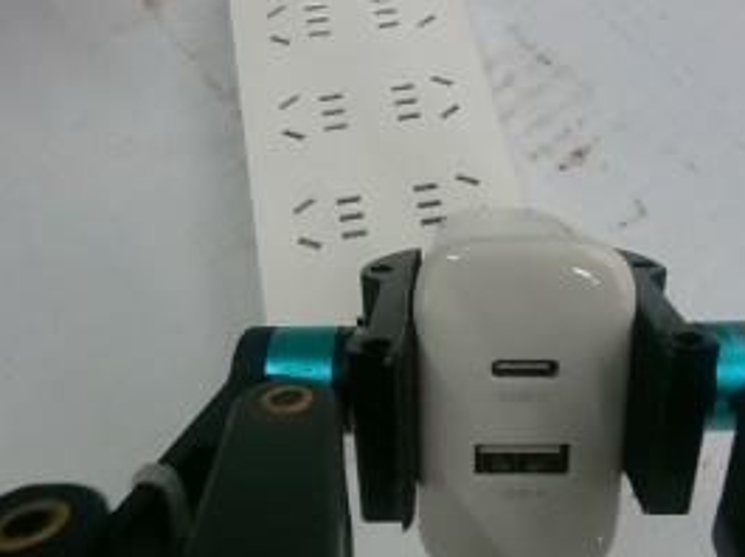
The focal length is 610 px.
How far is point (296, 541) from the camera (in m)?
0.053
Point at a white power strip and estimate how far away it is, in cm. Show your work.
Location: (375, 153)
Edge pixels: (247, 166), (501, 137)
Size in the image = sqrt((501 - 247)**2 + (166 - 137)**2) = 256 px
Physical size ~ 8.6 cm
Distance = focal length * physical size / size in the image = 610 * 8.6 / 256 = 20.5 cm
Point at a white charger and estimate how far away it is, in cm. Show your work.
Location: (518, 406)
Edge pixels: (423, 392), (625, 392)
Size in the image = 625 - 423 = 202 px
Physical size ~ 3.2 cm
Distance = focal length * physical size / size in the image = 610 * 3.2 / 202 = 9.7 cm
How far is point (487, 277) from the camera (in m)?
0.091
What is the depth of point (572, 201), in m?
0.237
